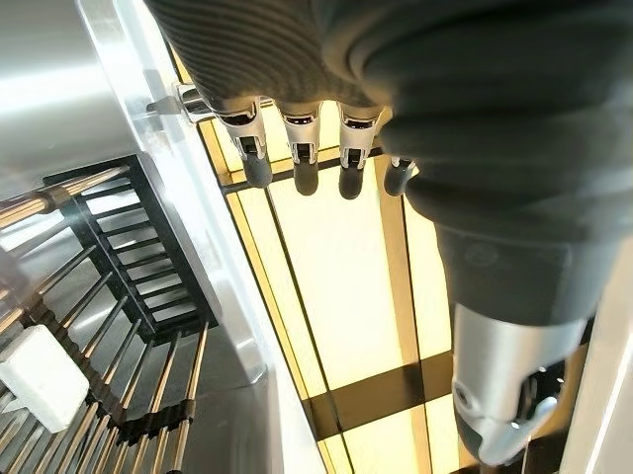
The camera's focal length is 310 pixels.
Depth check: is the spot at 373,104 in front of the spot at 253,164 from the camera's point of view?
Yes.
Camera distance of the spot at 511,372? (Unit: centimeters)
Approx. 6.5 centimetres.
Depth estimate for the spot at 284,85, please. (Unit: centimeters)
Approx. 8.3 centimetres.
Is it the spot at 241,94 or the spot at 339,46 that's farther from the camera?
The spot at 241,94.
